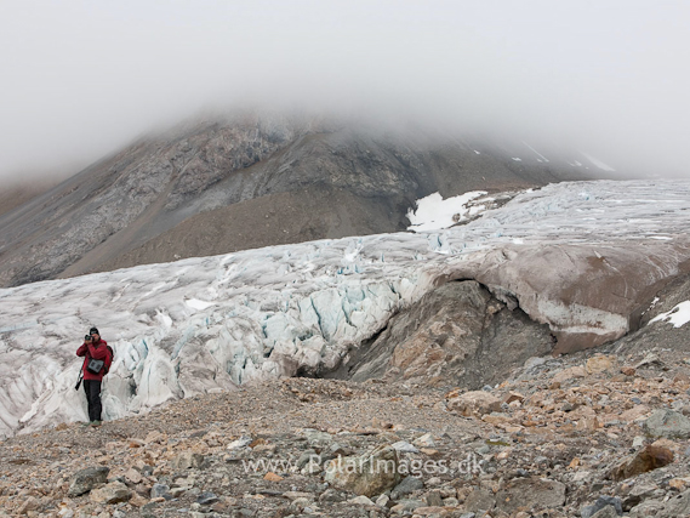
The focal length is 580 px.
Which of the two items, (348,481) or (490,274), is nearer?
(348,481)

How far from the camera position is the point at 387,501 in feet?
16.4

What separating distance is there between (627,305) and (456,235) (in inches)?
533

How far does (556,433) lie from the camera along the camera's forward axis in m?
6.61

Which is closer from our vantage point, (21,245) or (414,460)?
(414,460)

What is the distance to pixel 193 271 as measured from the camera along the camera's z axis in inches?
1205

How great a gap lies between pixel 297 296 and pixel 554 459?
1980 cm

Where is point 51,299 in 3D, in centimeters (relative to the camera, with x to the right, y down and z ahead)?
(-1456, 199, 2923)

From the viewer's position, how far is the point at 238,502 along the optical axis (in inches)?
200

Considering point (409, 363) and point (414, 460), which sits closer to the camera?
point (414, 460)

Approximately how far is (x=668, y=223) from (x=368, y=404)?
24.8 meters

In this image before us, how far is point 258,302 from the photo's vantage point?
24906 millimetres

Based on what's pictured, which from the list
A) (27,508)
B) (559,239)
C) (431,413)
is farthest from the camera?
(559,239)

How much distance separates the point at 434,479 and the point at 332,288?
1971 centimetres

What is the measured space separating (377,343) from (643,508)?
1909 centimetres

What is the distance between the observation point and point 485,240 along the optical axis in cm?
2841

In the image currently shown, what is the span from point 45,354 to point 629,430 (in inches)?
877

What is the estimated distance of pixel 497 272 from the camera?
2267cm

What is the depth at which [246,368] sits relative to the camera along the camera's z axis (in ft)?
71.8

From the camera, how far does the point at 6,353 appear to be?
76.1 feet

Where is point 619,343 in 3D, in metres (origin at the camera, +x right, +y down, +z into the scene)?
(8.66, 2.68, 18.24)

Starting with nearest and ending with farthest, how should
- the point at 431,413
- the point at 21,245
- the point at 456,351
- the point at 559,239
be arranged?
the point at 431,413 → the point at 456,351 → the point at 559,239 → the point at 21,245

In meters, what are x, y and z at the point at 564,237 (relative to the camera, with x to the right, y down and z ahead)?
(10.59, -1.05, 27.90)
